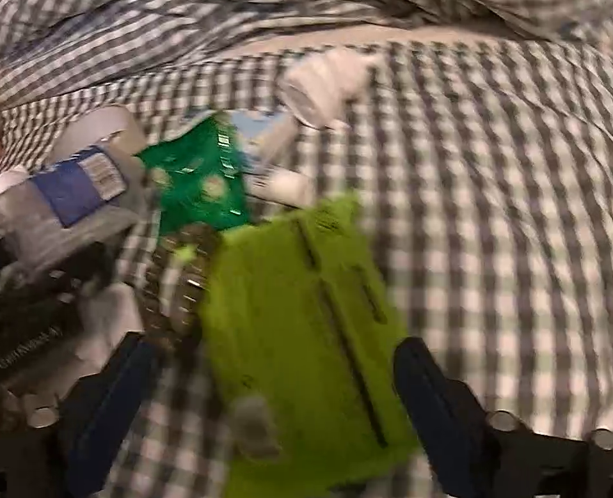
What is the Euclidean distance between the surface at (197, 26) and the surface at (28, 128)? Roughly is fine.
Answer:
approximately 233mm
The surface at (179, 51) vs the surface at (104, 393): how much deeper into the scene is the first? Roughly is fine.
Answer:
approximately 269mm
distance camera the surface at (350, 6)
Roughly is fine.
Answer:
approximately 321mm
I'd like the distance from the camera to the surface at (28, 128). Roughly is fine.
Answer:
approximately 360mm
